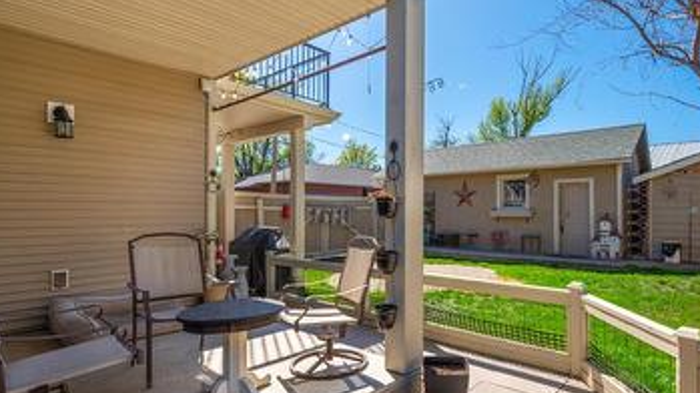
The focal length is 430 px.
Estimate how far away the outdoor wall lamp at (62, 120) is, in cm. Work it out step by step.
Endpoints: (60, 102), (60, 138)
True size ≈ 36.5 cm
Size in the image = 138 − 102 = 36 px
Depth = focal length × true size ÷ size in the image = 430 × 36.5 ÷ 36 = 436.0 cm
